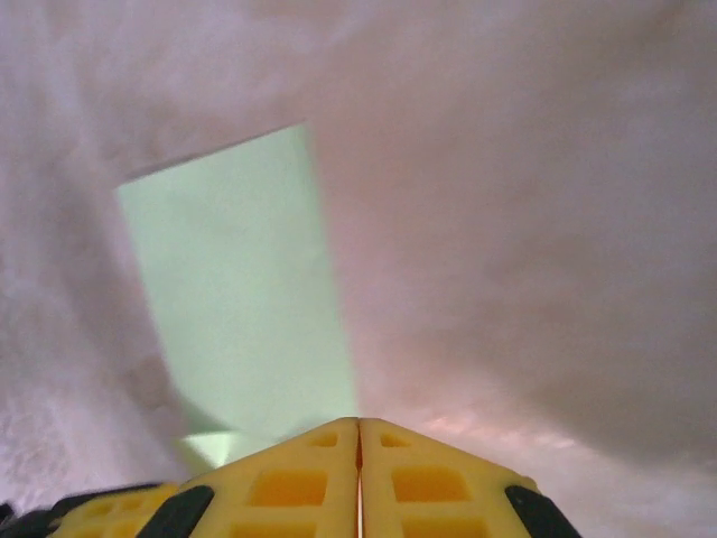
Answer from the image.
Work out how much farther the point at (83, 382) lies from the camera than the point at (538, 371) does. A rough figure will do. Approximately 0.17 m.
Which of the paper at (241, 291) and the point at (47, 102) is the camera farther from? The point at (47, 102) is deeper.
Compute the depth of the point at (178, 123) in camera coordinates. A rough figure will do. It's roughly 0.15 m from the lens.
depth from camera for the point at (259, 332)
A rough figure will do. 0.15 m or so.
